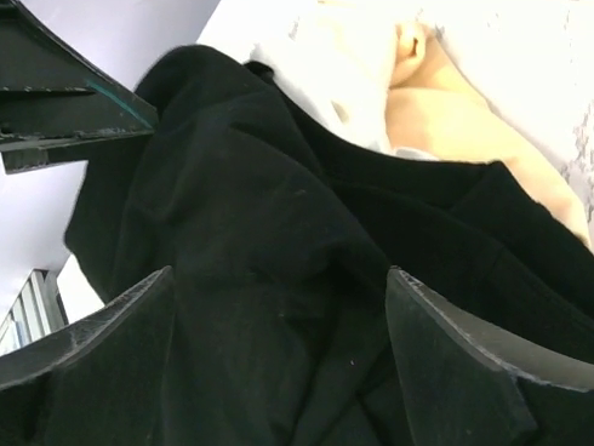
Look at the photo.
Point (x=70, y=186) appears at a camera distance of 21.7 in.
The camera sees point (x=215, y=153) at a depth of 8.2 in.
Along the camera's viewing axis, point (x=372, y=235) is 7.3 in out.
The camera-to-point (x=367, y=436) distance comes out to 6.9 in.
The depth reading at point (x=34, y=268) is 23.8 in.
